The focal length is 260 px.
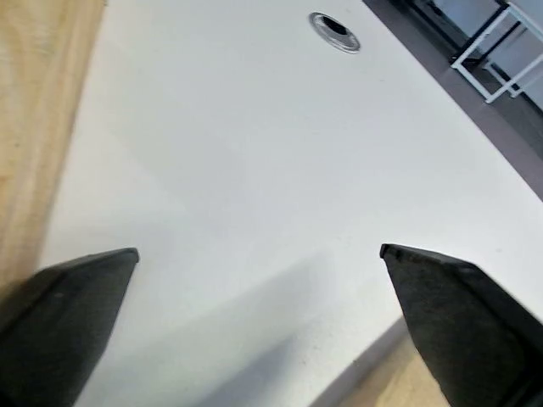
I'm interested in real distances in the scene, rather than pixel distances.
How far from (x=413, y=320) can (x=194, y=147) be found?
130 mm

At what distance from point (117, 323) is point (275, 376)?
6.6cm

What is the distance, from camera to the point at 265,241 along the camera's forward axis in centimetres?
13.6

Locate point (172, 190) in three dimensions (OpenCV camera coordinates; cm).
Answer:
(-4.8, -1.6, 12.8)

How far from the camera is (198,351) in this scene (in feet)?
0.34

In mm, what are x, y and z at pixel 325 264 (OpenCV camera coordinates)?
(31, 23, 144)

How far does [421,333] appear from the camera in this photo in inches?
3.16

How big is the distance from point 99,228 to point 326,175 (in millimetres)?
136

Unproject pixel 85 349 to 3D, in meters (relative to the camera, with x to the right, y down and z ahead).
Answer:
(-0.050, 0.035, 0.071)

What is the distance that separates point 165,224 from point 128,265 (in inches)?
1.36

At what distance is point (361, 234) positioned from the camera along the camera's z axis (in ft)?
0.54

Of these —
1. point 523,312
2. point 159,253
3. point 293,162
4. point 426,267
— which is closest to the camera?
point 523,312

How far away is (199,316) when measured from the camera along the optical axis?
0.11m

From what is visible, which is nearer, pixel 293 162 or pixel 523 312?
pixel 523 312

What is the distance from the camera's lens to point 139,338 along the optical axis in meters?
0.10

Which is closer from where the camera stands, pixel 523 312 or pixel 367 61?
pixel 523 312

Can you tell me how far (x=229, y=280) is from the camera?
11.9cm

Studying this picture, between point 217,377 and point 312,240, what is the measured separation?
83 mm

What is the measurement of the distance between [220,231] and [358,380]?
96 millimetres

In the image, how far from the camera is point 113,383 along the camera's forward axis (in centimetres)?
8.9

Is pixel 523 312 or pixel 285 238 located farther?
pixel 285 238

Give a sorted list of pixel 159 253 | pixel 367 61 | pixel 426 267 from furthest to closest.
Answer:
1. pixel 367 61
2. pixel 159 253
3. pixel 426 267

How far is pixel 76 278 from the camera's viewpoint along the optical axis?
2.62 inches
